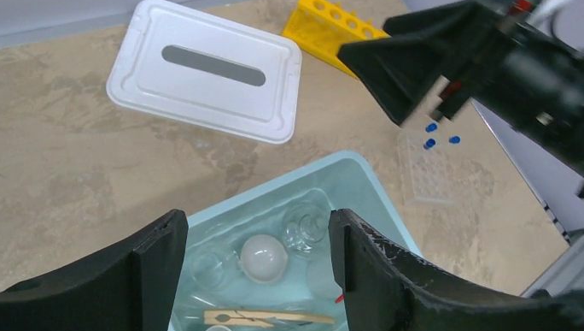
the spot at pixel (350, 56) vs the spot at pixel (574, 44) nearer camera	the spot at pixel (350, 56)
depth of the spot at pixel (19, 65)	50.2 centimetres
distance from camera to the spot at pixel (579, 85)	21.6 centimetres
lens-to-spot at pixel (347, 115) distance	66.4 centimetres
distance the spot at pixel (350, 56) to the spot at pixel (19, 65)	48.9 centimetres
extra depth of the spot at pixel (452, 173) over the spot at pixel (131, 119)	17.1 centimetres
